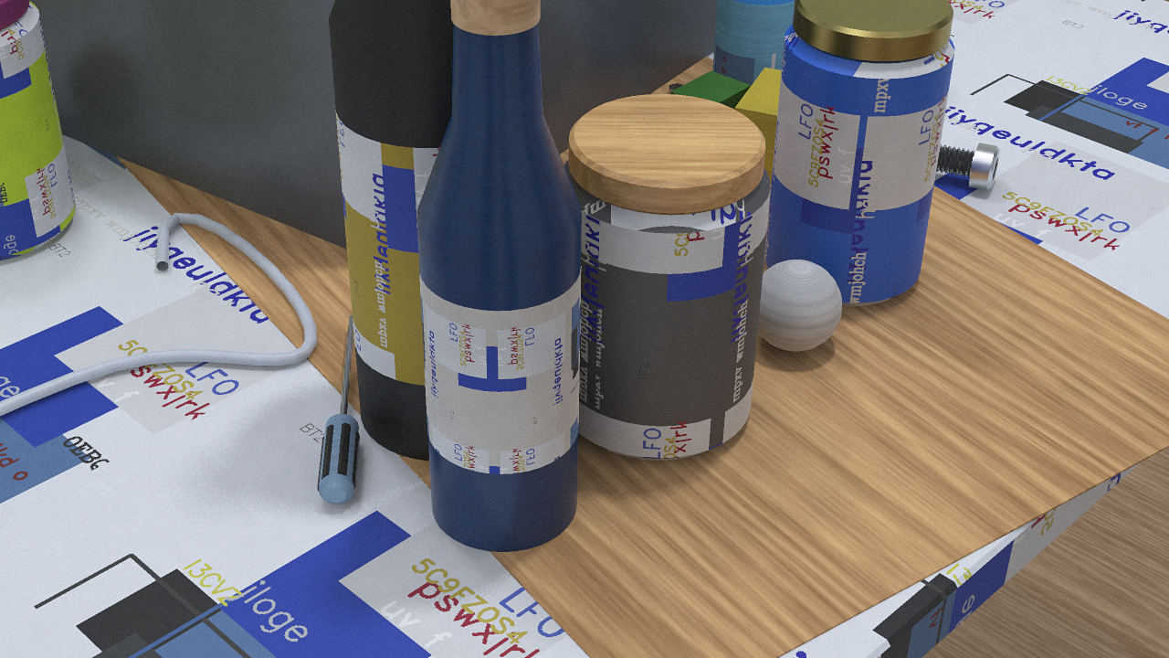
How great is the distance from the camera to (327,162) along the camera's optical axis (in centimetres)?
80.2

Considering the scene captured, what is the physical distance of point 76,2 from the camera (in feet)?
2.82

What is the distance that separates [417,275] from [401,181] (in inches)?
1.65

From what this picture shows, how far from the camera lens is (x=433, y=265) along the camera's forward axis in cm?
57.4

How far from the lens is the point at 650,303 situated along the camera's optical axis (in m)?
0.63

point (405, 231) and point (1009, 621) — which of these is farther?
point (1009, 621)

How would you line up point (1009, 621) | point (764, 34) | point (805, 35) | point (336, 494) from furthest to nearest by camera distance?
point (1009, 621) > point (764, 34) > point (805, 35) > point (336, 494)

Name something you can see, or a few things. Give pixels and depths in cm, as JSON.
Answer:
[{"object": "screwdriver", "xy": [341, 443], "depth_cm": 66.8}]

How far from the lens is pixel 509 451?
60.8 centimetres

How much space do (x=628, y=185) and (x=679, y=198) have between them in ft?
0.07

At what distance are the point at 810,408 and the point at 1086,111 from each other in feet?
1.19

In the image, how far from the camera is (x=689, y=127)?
25.41 inches

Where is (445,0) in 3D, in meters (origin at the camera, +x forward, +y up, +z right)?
(0.576, 0.118, -0.050)

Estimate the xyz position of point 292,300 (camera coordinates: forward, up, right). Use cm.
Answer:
(77.6, 1.4, -14.1)

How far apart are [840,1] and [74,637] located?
1.400 feet

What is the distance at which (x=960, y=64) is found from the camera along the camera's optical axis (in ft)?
3.35

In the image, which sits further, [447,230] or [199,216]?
[199,216]

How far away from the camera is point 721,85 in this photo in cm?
90.5
